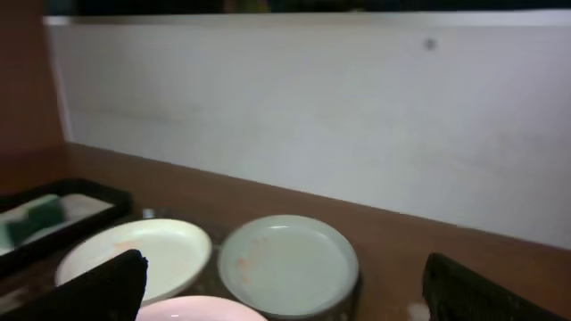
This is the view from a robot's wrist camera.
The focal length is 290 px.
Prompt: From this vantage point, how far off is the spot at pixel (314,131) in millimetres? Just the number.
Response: 643

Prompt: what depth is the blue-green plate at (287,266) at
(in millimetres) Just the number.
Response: 421

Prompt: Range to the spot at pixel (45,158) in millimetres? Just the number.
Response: 808

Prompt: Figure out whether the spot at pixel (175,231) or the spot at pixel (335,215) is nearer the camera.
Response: spot at pixel (175,231)

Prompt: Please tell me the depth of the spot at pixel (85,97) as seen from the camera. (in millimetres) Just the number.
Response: 890

